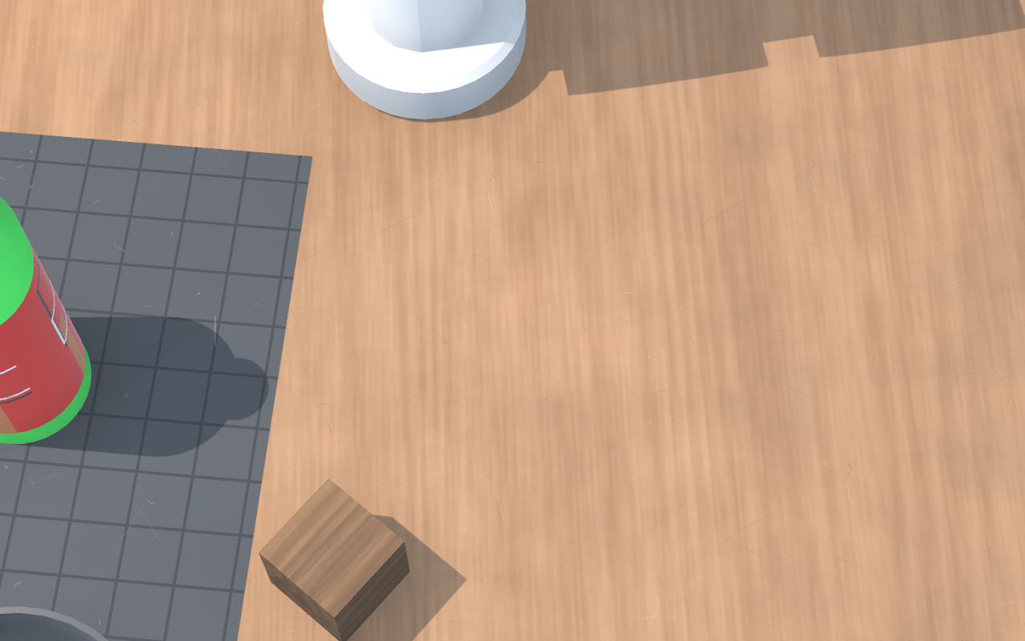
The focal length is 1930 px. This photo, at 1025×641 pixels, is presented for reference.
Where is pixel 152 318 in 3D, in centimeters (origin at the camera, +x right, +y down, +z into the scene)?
(-18.5, -0.1, 99.3)

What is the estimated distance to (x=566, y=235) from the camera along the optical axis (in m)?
1.012

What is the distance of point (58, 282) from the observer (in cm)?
100.2

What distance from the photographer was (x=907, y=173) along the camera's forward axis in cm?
102.5

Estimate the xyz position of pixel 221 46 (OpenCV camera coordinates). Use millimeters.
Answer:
(-160, -150, 1061)

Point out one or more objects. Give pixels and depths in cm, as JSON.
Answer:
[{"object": "block", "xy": [335, 561], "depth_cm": 89.0}]

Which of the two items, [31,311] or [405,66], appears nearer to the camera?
[31,311]

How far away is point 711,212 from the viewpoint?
101.7cm

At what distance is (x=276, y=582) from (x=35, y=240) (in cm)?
23.4

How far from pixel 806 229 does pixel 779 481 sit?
0.141 meters

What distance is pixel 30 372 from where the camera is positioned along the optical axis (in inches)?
35.56

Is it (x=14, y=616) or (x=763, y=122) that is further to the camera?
(x=763, y=122)

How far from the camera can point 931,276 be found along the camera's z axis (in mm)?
1000

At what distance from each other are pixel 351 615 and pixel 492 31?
1.055 ft

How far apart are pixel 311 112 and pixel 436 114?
69 mm

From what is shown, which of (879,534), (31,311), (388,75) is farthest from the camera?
(388,75)

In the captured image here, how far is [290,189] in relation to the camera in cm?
102.4

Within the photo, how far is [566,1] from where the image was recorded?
3.515 ft
